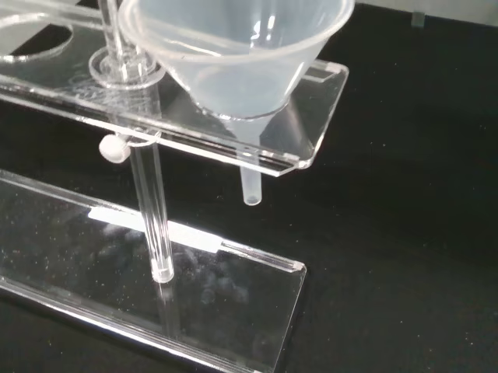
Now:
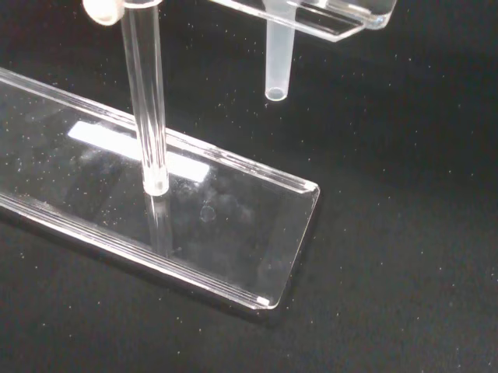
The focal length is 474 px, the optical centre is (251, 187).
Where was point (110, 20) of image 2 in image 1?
[119, 159]
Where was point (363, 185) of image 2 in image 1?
[346, 261]
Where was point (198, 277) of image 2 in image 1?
[201, 355]
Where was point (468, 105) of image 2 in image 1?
[438, 182]
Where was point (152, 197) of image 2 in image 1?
[160, 284]
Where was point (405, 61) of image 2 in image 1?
[379, 146]
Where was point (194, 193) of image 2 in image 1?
[196, 279]
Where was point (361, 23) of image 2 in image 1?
[293, 165]
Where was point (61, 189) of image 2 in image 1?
[83, 282]
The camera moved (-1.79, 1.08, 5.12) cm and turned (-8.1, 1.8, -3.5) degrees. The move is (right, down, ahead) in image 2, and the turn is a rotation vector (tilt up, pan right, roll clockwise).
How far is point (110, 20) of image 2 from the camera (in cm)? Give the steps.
In image 1: (119, 159)
Lens distortion: small
With the camera's turn undone = (119, 159) rotated by (8.1, -1.8, 3.5) degrees = (104, 81)
Shift in y = 81 − 20 = 61 px
Pixels from centre = 81 − 187 = -106 px
Depth = (focal length × move down − pixels from centre × move ahead) / shift = (474 × 1.08 − (-106) × 5.12) / 61 = (511.92 − (-542.72)) / 61 = 1054.64 / 61 = 17.3 cm
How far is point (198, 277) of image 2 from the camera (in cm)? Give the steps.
In image 1: (201, 355)
Lens distortion: small
With the camera's turn undone = (201, 355) rotated by (8.1, -1.8, 3.5) degrees = (180, 280)
Shift in x = 180 − 198 = -18 px
Pixels from centre = 180 − 251 = -71 px
Depth = (focal length × move right − pixels from centre × move ahead) / shift = (474 × (-1.79) − (-71) × 5.12) / (-18) = (-848.46 − (-363.52)) / (-18) = -484.94 / (-18) = 26.9 cm
